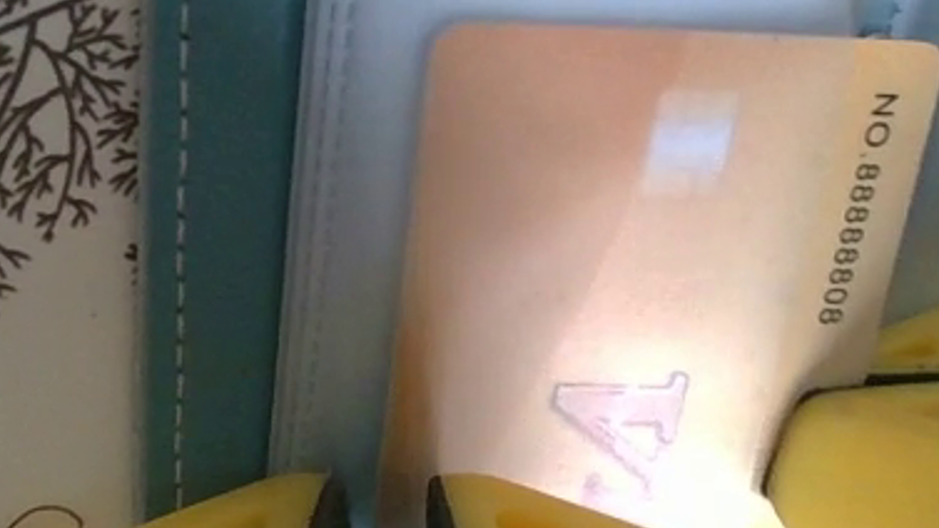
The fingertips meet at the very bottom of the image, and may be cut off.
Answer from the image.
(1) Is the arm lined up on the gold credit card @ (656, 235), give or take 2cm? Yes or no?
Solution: No.
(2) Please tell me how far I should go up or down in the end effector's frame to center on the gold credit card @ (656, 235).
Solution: 2.6cm up.
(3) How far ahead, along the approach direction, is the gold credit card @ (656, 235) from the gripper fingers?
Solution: Around 1.0cm.
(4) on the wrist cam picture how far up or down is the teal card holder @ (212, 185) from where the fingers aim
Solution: 3.5cm up.
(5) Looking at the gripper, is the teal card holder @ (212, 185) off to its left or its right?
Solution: Left.
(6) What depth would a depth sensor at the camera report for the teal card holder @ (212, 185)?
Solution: Around 8.0cm.
